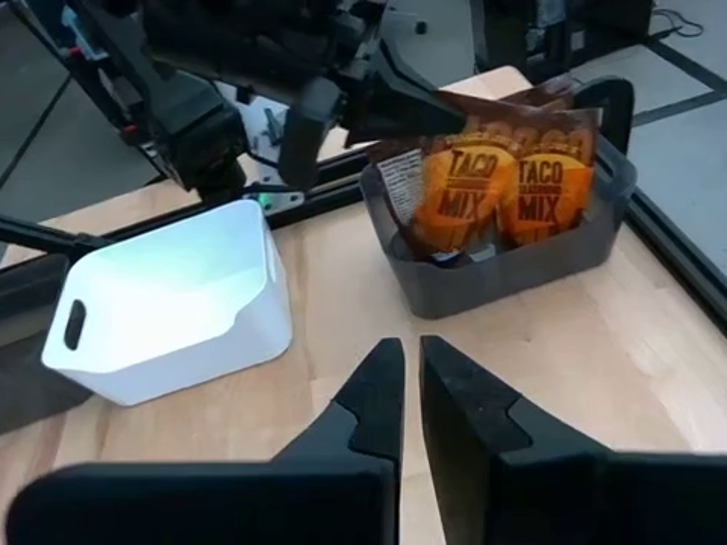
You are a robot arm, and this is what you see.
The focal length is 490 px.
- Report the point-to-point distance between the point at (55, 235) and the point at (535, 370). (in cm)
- 48.7 cm
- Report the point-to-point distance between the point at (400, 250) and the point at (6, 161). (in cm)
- 348.7 cm
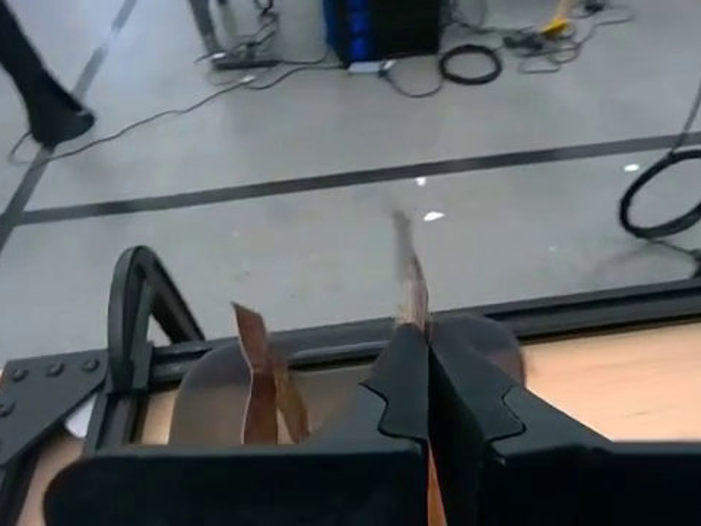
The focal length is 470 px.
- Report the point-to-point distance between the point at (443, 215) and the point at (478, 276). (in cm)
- 26.3 cm
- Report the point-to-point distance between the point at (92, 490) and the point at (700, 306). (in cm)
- 31.6 cm
